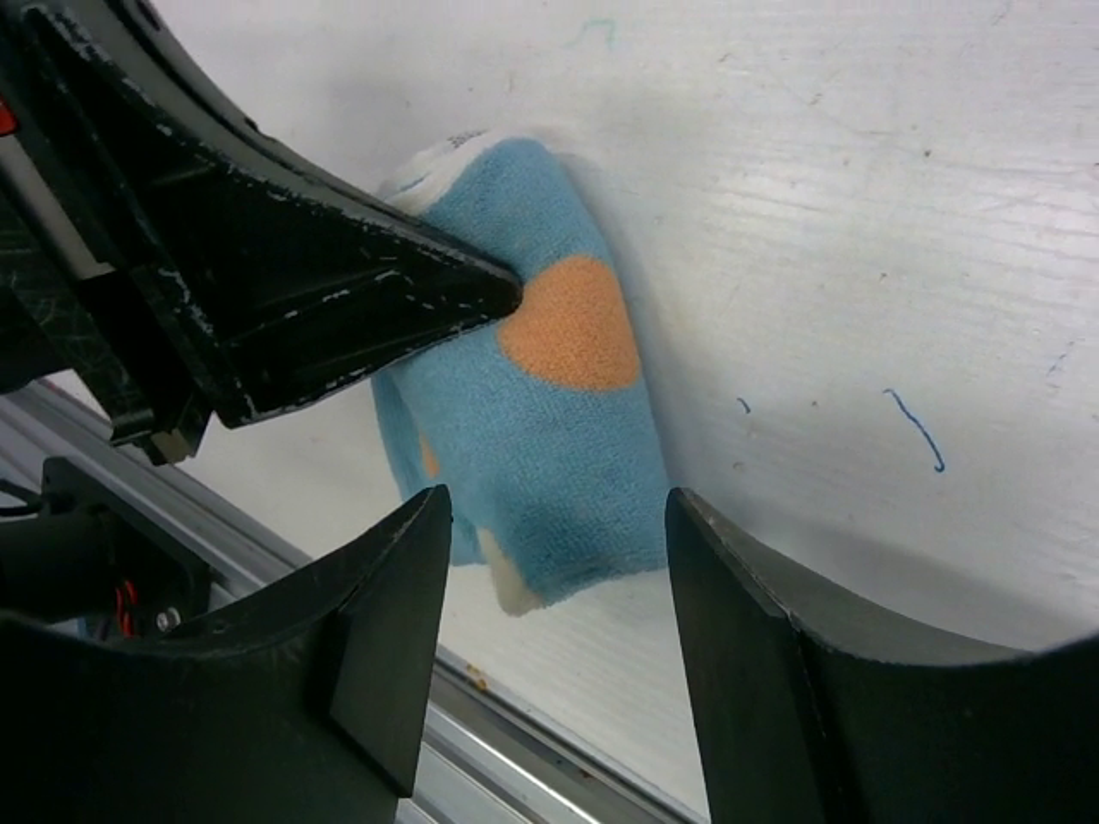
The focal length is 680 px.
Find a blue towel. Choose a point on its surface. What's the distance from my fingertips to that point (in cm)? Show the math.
Where the fingertips would meet: pixel (557, 504), depth ≈ 14.9 cm
Blue towel: pixel (524, 412), depth ≈ 18.2 cm
Ahead = object depth - fingertip depth = 18.2 - 14.9 = 3.3 cm
Right of the fingertips ≈ -0.9 cm
Down from the fingertips ≈ -2.1 cm
Distance = sqrt(ahead^2 + right^2 + down^2) = sqrt(3.3^2 + (-0.9)^2 + (-2.1)^2) = 4.0 cm
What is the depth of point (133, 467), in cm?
41.7
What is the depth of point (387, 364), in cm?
18.9
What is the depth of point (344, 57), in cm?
27.8
